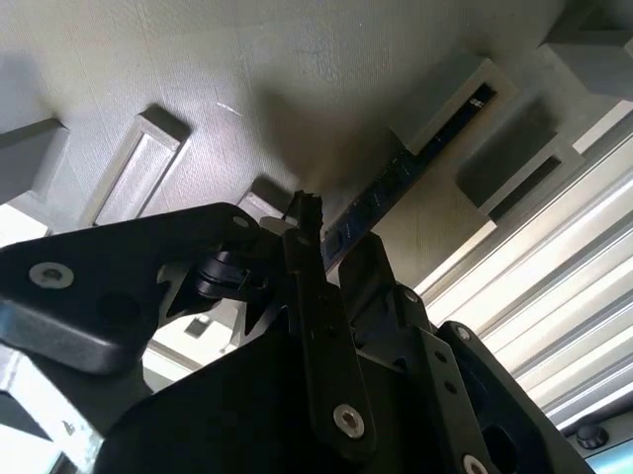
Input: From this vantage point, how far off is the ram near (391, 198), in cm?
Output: 13.9 centimetres
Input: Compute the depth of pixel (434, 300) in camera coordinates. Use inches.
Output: 7.7 inches
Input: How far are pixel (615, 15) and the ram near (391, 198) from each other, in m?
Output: 0.083 metres
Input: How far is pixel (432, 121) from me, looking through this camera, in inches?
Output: 5.0 inches
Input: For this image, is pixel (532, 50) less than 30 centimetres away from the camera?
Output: Yes
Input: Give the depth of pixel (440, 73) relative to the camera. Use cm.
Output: 13.6 centimetres
